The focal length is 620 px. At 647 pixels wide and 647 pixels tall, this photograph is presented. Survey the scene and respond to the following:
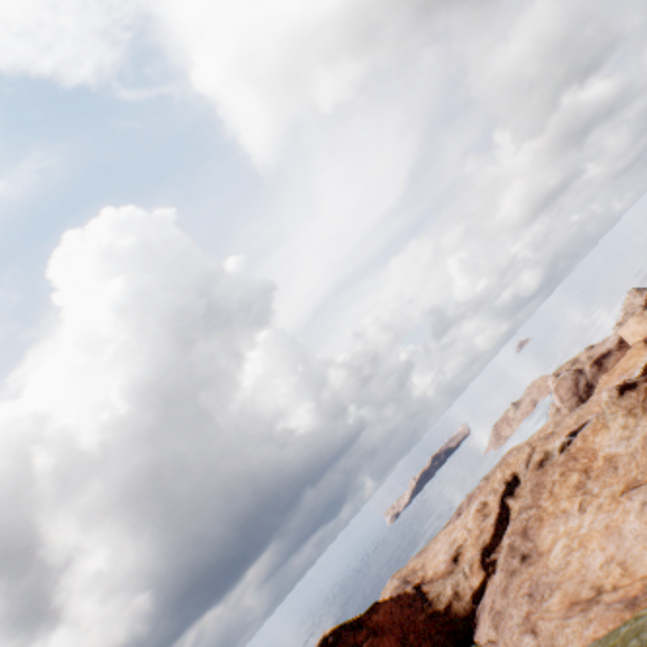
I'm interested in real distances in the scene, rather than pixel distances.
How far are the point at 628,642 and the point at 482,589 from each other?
38846mm

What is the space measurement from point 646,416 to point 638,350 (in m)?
26.9

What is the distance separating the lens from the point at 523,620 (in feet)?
120

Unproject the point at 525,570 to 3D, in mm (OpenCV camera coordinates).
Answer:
(14944, 17759, 45154)

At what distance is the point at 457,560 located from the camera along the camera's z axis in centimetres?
7213

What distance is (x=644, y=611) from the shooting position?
26.7 meters

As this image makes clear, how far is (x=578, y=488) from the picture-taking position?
51421mm

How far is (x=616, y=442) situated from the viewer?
173 feet

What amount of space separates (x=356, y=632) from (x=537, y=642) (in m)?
26.3

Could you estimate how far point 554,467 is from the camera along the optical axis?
58.7 meters

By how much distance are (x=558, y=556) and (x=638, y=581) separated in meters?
10.1

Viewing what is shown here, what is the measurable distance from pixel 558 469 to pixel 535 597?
21276 mm

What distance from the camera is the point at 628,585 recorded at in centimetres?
3179

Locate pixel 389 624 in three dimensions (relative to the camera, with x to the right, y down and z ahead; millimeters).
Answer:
(6383, 26878, 57442)

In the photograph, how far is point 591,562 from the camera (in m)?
36.3

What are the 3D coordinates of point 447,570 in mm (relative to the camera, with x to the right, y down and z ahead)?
(14645, 27827, 71605)

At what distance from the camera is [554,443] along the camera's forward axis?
65692mm

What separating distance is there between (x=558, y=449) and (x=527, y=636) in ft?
98.4
